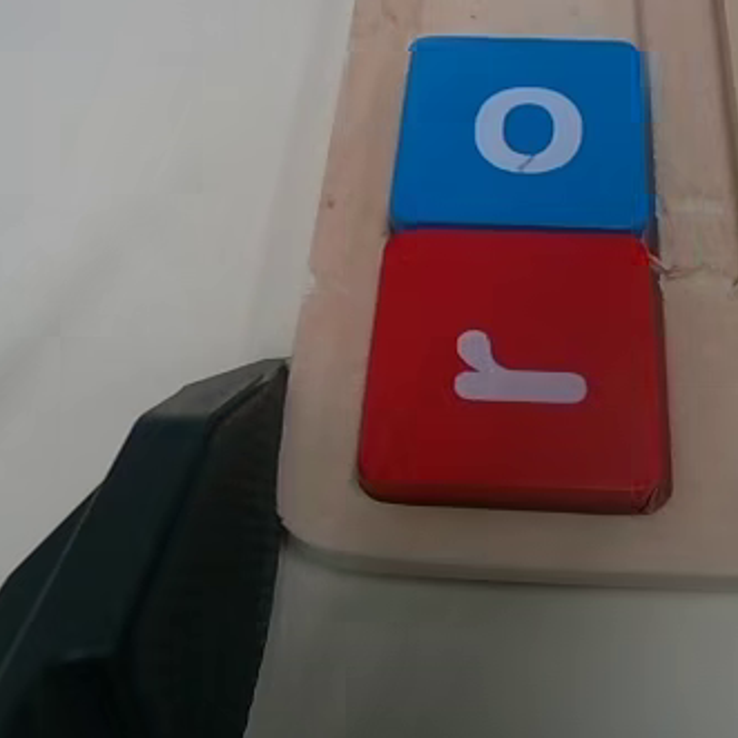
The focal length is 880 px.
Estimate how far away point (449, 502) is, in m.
0.091
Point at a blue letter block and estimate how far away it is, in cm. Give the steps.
Position in the image: (520, 132)
Edge pixels: (402, 131), (647, 138)
Span in the image = √((647 − 402)² + (138 − 131)²) = 245 px
Real span ≈ 3.1 cm
Distance = focal length × real span / span in the image = 880 × 3.1 / 245 = 11.1 cm
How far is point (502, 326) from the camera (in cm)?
9.8
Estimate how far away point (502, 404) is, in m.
0.093
